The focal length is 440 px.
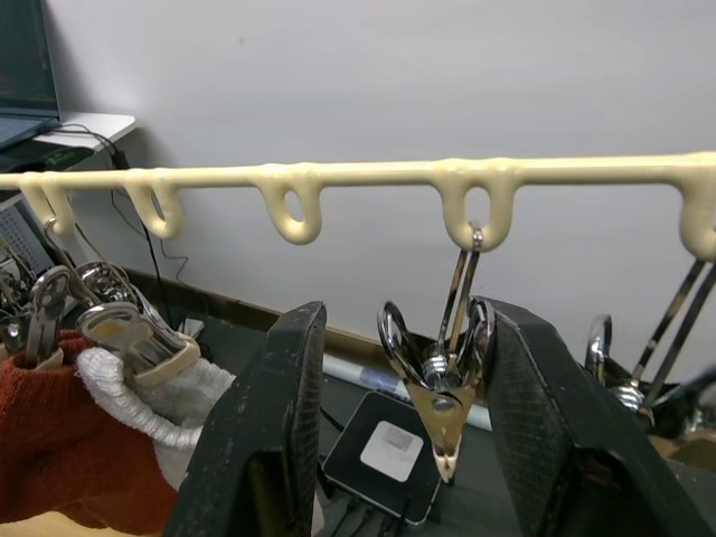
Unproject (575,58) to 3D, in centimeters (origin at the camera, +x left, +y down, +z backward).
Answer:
(-30.3, -28.9, -60.9)

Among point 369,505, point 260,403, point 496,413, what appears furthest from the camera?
point 369,505

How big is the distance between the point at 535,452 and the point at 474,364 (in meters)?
0.04

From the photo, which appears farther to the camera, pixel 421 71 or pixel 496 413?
pixel 421 71

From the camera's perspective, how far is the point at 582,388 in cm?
6.7

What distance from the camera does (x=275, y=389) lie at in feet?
0.23

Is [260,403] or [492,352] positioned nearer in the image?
[260,403]

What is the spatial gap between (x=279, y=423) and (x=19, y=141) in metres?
1.09

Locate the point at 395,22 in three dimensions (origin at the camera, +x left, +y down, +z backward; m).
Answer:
(-0.056, -0.372, -0.669)

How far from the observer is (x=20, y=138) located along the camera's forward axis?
877mm

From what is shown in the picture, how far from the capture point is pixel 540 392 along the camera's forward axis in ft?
0.22

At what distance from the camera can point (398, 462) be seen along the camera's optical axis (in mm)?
906

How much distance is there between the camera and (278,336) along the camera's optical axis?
8.1cm

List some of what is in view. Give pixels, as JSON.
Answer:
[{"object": "free clip", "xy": [442, 375]}]

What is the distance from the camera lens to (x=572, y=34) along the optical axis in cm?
59.5

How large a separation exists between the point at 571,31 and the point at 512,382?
0.67 metres

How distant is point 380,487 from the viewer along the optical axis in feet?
2.86

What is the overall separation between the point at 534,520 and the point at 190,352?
0.10m
